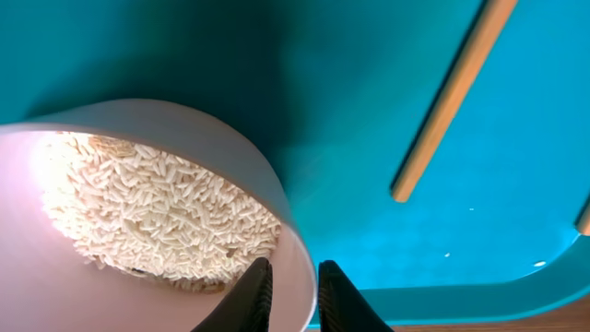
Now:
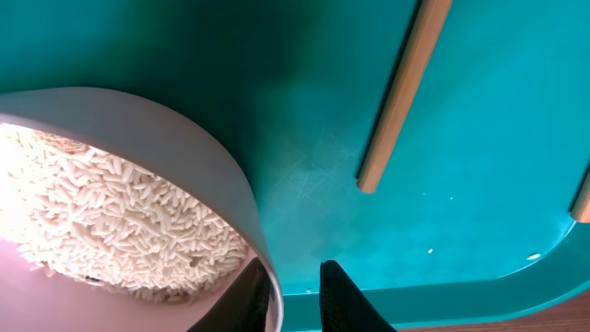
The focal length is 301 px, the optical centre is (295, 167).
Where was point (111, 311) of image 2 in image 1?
[155, 302]
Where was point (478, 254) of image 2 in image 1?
[490, 259]
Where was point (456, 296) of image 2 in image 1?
[467, 297]
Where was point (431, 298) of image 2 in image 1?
[444, 298]
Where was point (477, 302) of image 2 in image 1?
[486, 303]
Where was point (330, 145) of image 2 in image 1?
[372, 158]
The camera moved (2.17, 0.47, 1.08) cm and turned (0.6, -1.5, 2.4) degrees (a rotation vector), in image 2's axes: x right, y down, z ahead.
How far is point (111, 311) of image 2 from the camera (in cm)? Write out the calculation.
Same point in image 1: (155, 302)
Lens distortion: small
With the camera's turn undone = (155, 302) rotated by (-0.6, 1.5, -2.4) degrees = (170, 310)
Shift in x = 170 - 111 = 59 px
Pixels from centre = 170 - 295 = -125 px
Depth = (focal length · move right - pixels from centre · move ahead) / shift = (301 · 2.17 - (-125) · 1.08) / 59 = (653.17 - (-135)) / 59 = 788.17 / 59 = 13.4 cm
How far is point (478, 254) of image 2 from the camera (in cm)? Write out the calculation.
Same point in image 1: (490, 259)
Lens distortion: small
With the camera's turn undone = (490, 259) rotated by (-0.6, 1.5, -2.4) degrees = (506, 256)
Shift in x = 506 - 478 = 28 px
Pixels from centre = 506 - 295 = 211 px
Depth = (focal length · move right - pixels from centre · move ahead) / shift = (301 · 2.17 - 211 · 1.08) / 28 = (653.17 - 227.88) / 28 = 425.29 / 28 = 15.2 cm
